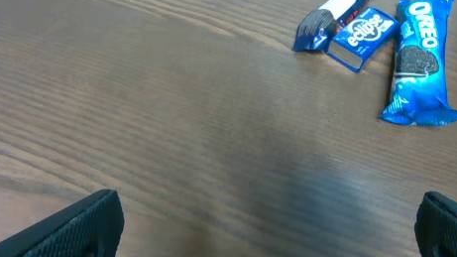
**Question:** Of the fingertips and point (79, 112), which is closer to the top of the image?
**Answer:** Point (79, 112)

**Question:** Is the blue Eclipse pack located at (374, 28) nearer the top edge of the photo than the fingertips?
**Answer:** Yes

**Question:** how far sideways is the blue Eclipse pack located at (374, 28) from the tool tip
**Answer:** Right by 0.105 meters

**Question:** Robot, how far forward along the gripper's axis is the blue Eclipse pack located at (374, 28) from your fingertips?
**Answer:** 0.242 meters

